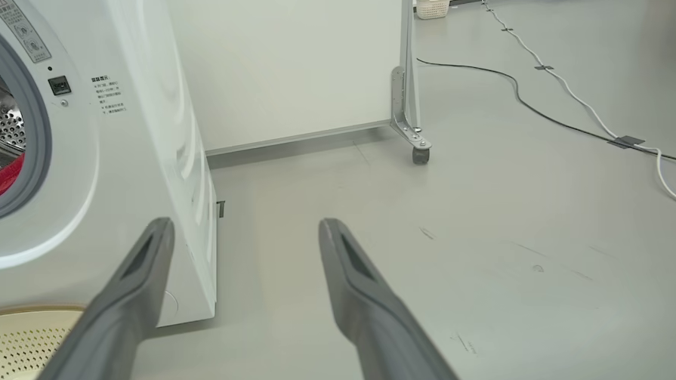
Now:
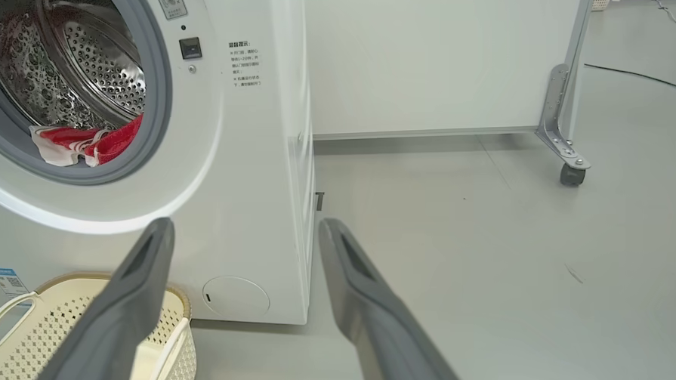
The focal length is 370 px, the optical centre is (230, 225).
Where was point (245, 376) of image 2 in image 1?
[167, 376]
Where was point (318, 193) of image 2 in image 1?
[219, 202]
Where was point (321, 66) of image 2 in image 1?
[203, 88]
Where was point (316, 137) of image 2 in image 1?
[209, 152]
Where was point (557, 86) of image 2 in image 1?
[399, 84]
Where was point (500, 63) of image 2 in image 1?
[350, 72]
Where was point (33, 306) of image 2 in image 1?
out of view
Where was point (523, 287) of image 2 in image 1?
[390, 252]
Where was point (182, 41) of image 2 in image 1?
[51, 80]
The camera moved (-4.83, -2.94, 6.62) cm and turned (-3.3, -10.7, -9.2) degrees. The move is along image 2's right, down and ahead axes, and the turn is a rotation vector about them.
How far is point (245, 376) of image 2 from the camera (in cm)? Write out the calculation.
In image 1: (167, 376)
Lens distortion: small
With the camera's turn undone = (167, 376) rotated by (3.3, 10.7, 9.2) degrees = (216, 343)
Parallax in y = 343 - 376 = -33 px
Pixels from centre = 343 - 225 = 118 px
Depth = (focal length * move down - pixels from centre * move ahead) / parallax = (370 * (-2.94) - 118 * 6.62) / (-33) = (-1087.8 - 781.16) / (-33) = -1868.96 / (-33) = 56.6 cm
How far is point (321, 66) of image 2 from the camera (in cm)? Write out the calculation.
In image 1: (203, 88)
Lens distortion: small
With the camera's turn undone = (203, 88) rotated by (3.3, 10.7, 9.2) degrees = (297, 65)
Parallax in x = 297 - 321 = -24 px
Pixels from centre = 297 - 230 = 67 px
Depth = (focal length * move right - pixels from centre * move ahead) / parallax = (370 * (-4.83) - 67 * 6.62) / (-24) = (-1787.1 - 443.54) / (-24) = -2230.64 / (-24) = 92.9 cm
